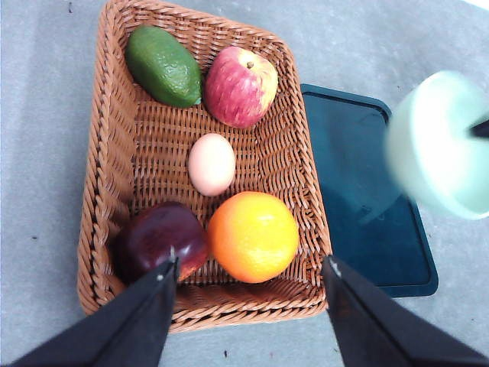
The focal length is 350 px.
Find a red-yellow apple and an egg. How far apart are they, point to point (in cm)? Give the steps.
Red-yellow apple: at (241, 82), depth ≈ 31.9 cm
Egg: at (211, 157), depth ≈ 31.0 cm
Offset in the image plane ≈ 7.5 cm
Depth offset = 31.9 − 31.0 = 0.9 cm
Total distance = √(offset in the image plane² + depth offset²) = √(7.5² + 0.9²) = 7.6 cm
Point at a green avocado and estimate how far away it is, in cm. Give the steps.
Pixel: (162, 65)
Opposite edges: (144, 89), (185, 48)
Span in the image = √((185 − 144)² + (89 − 48)²) = 58 px
Actual span ≈ 5.6 cm
Depth = focal length × actual span ÷ span in the image = 350 × 5.6 ÷ 58 = 33.8 cm
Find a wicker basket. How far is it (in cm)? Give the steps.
Pixel: (141, 137)
Opposite edges: (88, 158), (316, 179)
Span in the image = √((316 − 88)² + (179 − 158)²) = 229 px
Actual span ≈ 19.6 cm
Depth = focal length × actual span ÷ span in the image = 350 × 19.6 ÷ 229 = 30.0 cm
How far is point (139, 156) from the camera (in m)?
0.324
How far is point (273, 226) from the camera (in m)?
0.278
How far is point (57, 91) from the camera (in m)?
0.330
